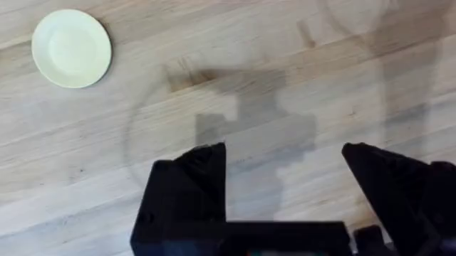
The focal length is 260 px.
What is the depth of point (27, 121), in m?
0.403
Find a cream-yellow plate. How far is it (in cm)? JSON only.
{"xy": [72, 48], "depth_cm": 39.1}
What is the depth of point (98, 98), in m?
0.404
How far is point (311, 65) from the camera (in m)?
0.410
